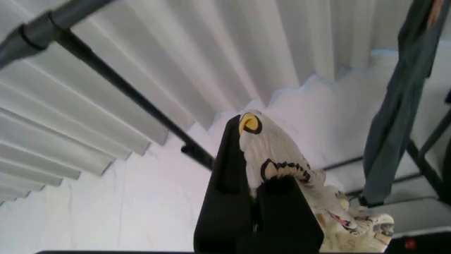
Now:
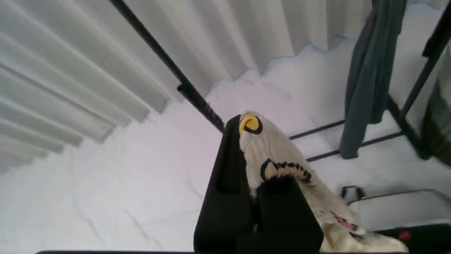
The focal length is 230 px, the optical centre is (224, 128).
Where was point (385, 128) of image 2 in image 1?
[402, 168]
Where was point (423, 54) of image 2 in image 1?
[446, 100]
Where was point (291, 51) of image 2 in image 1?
[296, 81]
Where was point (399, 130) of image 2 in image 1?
[417, 170]
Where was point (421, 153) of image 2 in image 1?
[444, 197]
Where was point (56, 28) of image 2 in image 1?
[53, 71]
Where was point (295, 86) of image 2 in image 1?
[302, 119]
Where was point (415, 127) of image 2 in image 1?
[436, 168]
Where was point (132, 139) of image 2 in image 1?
[133, 173]
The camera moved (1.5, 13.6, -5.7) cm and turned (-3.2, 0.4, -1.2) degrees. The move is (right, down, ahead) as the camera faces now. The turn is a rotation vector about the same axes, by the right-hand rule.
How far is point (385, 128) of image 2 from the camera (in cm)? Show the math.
Match in image 1: (402, 168)
Lens distortion: small
Without the rotation = (402, 168) rotated by (3.2, -0.4, 1.2) degrees = (397, 158)
Parallax in y = 158 − 128 = 30 px
Pixels from centre = 158 − 128 = 30 px
Depth = (focal length × move down − pixels from centre × move ahead) ÷ parallax = (230 × 13.6 − 30 × (-5.7)) ÷ 30 = (3128 − (-171)) ÷ 30 = 3299 ÷ 30 = 110.0 cm
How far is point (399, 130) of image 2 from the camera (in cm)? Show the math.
Match in image 1: (417, 170)
Lens distortion: small
Without the rotation = (417, 170) rotated by (3.2, -0.4, 1.2) degrees = (412, 161)
Parallax in y = 161 − 130 = 31 px
Pixels from centre = 161 − 128 = 33 px
Depth = (focal length × move down − pixels from centre × move ahead) ÷ parallax = (230 × 13.6 − 33 × (-5.7)) ÷ 31 = (3128 − (-188.1)) ÷ 31 = 3316.1 ÷ 31 = 107.0 cm
